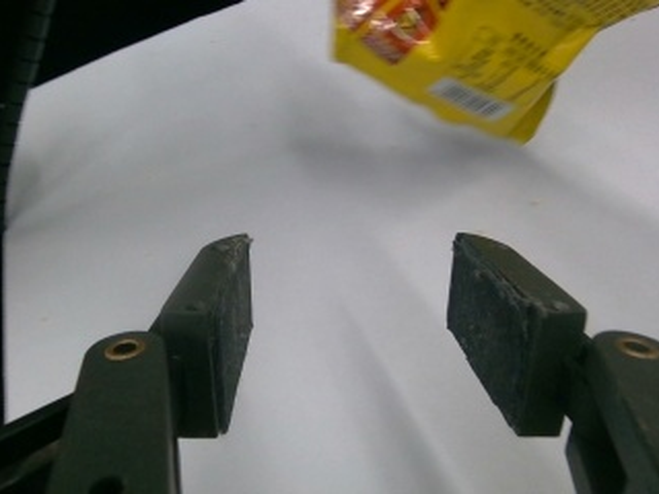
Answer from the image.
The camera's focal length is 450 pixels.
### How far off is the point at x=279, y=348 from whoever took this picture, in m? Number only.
0.177

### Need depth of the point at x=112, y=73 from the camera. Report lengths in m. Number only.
0.352

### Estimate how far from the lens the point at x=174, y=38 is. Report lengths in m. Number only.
0.369

